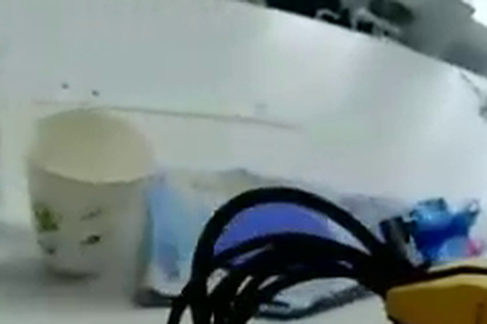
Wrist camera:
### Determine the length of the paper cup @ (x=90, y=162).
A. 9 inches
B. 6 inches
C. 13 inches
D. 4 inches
D

